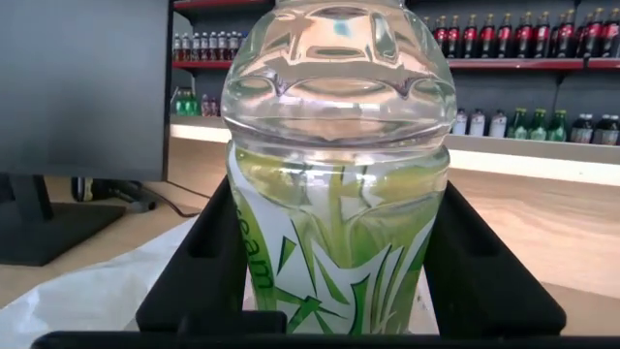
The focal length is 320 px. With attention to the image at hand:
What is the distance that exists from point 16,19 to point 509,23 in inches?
75.79

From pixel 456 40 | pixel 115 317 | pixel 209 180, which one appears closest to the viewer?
pixel 115 317

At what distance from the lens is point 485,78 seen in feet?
6.051

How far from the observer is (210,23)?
2.018 meters

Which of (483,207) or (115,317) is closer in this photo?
(115,317)

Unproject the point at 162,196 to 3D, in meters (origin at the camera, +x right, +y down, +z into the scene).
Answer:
(-0.319, 0.046, 0.689)

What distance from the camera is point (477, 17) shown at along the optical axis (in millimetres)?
1678

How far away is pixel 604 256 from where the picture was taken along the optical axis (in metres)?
0.412

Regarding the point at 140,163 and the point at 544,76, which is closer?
the point at 140,163

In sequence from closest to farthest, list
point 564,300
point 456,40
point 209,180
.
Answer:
1. point 564,300
2. point 209,180
3. point 456,40

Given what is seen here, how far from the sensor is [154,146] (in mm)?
479

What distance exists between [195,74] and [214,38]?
29.7cm

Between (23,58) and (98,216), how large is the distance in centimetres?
28.8

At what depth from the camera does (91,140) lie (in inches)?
19.55

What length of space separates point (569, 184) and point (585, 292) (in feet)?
0.473

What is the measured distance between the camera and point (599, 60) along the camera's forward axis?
56.48 inches

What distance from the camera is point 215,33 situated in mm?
2020

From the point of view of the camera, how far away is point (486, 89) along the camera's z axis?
1864 mm

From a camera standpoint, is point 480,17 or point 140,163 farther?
point 480,17

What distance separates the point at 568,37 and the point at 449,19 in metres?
0.546

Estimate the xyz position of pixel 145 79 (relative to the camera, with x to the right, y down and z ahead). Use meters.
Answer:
(-0.246, -0.145, 0.477)

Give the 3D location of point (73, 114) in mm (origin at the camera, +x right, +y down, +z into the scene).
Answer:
(-372, -95, 498)

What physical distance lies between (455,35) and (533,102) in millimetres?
620
